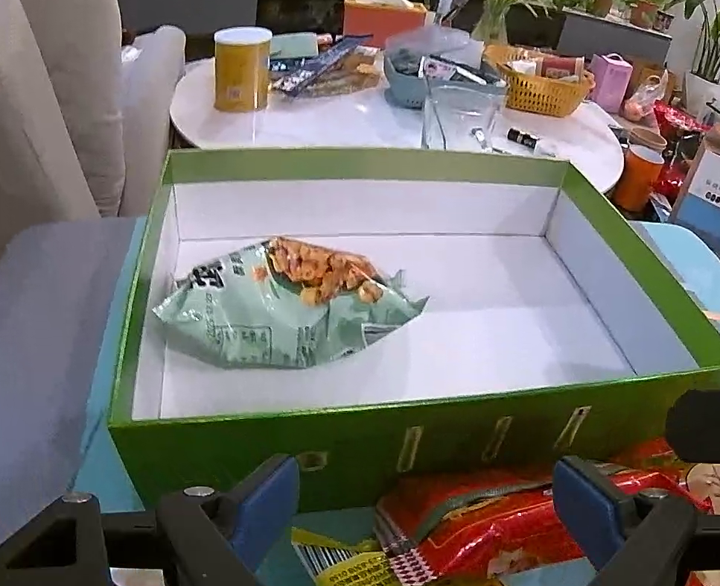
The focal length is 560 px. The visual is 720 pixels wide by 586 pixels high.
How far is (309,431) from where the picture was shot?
188mm

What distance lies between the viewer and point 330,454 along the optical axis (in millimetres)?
199

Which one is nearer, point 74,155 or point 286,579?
point 286,579

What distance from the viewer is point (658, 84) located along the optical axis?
222.8 centimetres

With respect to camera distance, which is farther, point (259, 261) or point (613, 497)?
point (259, 261)

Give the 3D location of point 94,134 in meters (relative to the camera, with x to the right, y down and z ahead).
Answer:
(-0.252, -0.151, 0.470)

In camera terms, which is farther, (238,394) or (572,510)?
(238,394)

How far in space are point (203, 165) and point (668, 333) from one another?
29.1cm

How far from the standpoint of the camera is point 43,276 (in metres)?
0.330

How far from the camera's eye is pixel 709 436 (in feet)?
0.364

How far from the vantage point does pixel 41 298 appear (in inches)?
12.35

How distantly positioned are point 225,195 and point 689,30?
3.078 m

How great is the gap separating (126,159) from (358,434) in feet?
1.794

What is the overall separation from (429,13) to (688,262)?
3.000 ft

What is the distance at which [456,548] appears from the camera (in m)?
0.160

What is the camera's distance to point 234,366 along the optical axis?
11.03 inches

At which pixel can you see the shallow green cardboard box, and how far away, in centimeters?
(423,425), 19.8 centimeters

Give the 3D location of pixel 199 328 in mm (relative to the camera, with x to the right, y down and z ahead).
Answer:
(-71, 15, 241)
